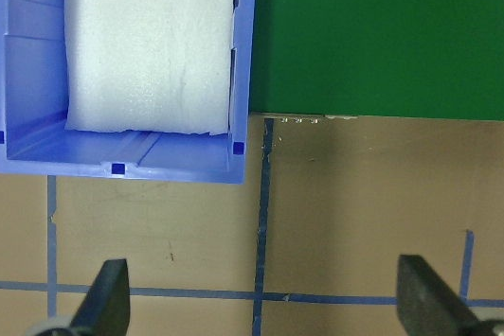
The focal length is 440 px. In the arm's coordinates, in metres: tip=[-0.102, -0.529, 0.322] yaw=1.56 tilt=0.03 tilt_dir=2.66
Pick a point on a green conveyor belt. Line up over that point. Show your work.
Green conveyor belt: pixel (365, 33)
Where the gripper would land: (239, 161)
Gap right in the image ≈ 0.119 m
Gap up in the image ≈ 0.103 m
Image right, in the arm's axes = (cos(yaw), sin(yaw)) = (cos(1.56), sin(1.56)) = (0.011, 1.000)
Image up, in the arm's axes = (-sin(yaw), cos(yaw)) = (-1.000, 0.011)
Move = gap right × image right + gap up × image up = 0.119 × (0.011, 1.000) + 0.103 × (-1.000, 0.011) = (-0.102, 0.120) m
Target = tip + move = (-0.102, -0.529) + (-0.102, 0.120) = (-0.204, -0.409) m
Distance to move = √((-0.102)² + 0.120²) = 0.157 m
Already lined up (within 0.02 m)? 0.157 ≥ 0.02, so no
